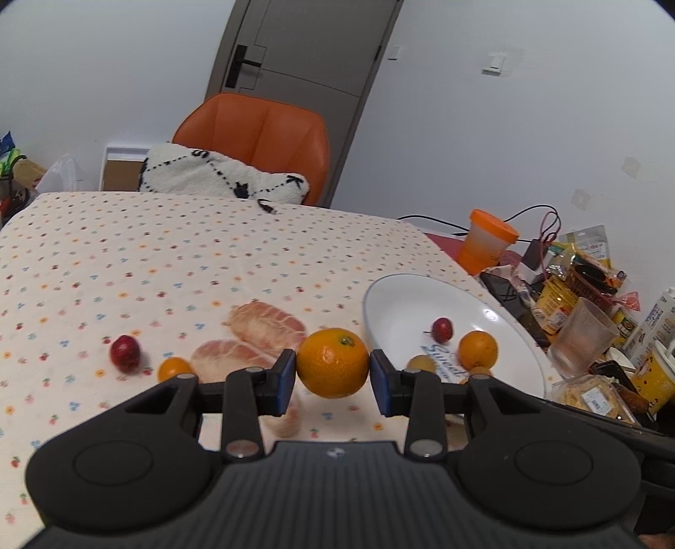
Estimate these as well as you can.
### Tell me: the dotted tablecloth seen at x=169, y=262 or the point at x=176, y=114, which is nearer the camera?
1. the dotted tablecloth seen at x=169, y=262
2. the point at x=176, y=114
1

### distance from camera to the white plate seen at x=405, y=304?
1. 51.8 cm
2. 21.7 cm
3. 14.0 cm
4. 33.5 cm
4

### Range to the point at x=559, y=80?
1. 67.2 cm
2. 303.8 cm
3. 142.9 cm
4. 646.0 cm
1

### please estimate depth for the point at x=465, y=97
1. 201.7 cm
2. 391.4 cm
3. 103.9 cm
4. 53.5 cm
3

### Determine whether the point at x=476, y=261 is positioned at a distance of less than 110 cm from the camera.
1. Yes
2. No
1

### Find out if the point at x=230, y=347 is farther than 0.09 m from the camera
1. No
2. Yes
2

